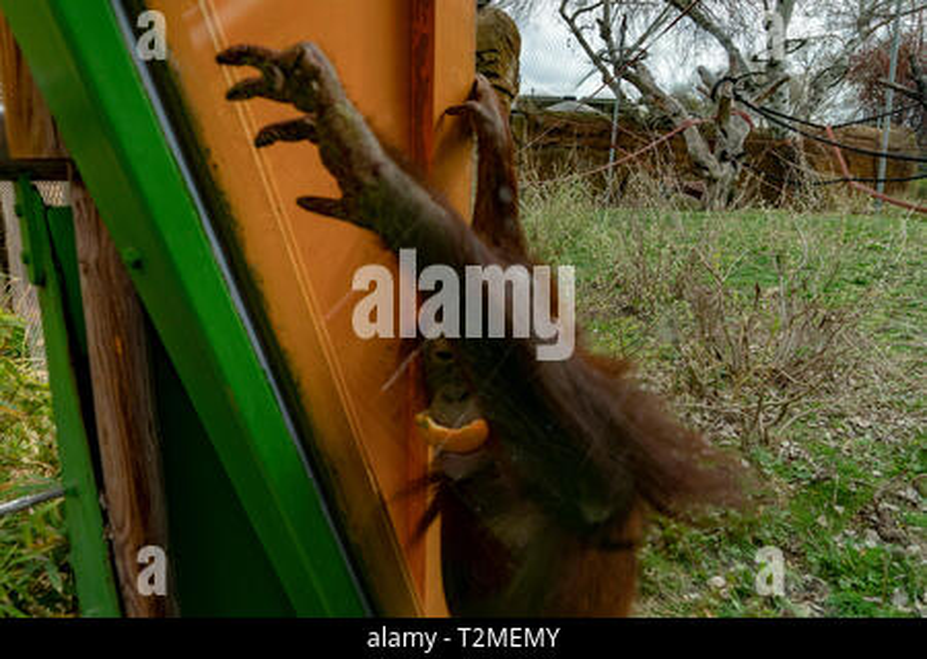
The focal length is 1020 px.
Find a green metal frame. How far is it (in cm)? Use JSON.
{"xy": [66, 392], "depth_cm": 199.7}
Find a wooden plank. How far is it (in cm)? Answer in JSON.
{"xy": [120, 408], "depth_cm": 192.5}
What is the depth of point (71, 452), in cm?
201.5
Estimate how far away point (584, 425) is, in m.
1.808
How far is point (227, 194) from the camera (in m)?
1.738
